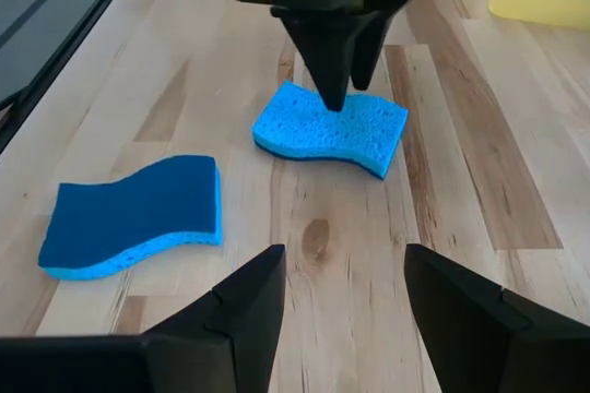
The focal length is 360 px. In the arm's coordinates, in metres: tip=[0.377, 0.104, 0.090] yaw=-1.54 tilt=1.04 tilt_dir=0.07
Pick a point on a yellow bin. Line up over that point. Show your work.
Yellow bin: pixel (570, 16)
Going straight down, the gripper lands at: (350, 350)
Gap right in the picture ≈ 0.241 m
Gap up in the picture ≈ 0.310 m
Picture right, in the arm's axes = (cos(yaw), sin(yaw)) = (cos(-1.54), sin(-1.54)) = (0.031, -1.000)
Picture up, in the arm's axes = (-sin(yaw), cos(yaw)) = (1.000, 0.031)
Move = gap right × picture right + gap up × picture up = 0.241 × (0.031, -1.000) + 0.310 × (1.000, 0.031) = (0.317, -0.231) m
Goal = tip + move = (0.377, 0.104) + (0.317, -0.231) = (0.694, -0.127) m
Distance to move = √(0.317² + (-0.231)²) = 0.392 m
Already lined up (within 0.02 m)? 0.392 ≥ 0.02, so no
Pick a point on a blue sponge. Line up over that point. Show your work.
Blue sponge: pixel (119, 219)
Going straight down, the gripper lands at: (350, 350)
Gap right in the picture ≈ -0.139 m
Gap up in the picture ≈ 0.073 m
Picture right, in the arm's axes = (cos(yaw), sin(yaw)) = (cos(-1.54), sin(-1.54)) = (0.031, -1.000)
Picture up, in the arm's axes = (-sin(yaw), cos(yaw)) = (1.000, 0.031)
Move = gap right × picture right + gap up × picture up = -0.139 × (0.031, -1.000) + 0.073 × (1.000, 0.031) = (0.069, 0.141) m
Goal = tip + move = (0.377, 0.104) + (0.069, 0.141) = (0.446, 0.245) m
Distance to move = √(0.069² + 0.141²) = 0.157 m
Already lined up (within 0.02 m)? 0.157 ≥ 0.02, so no
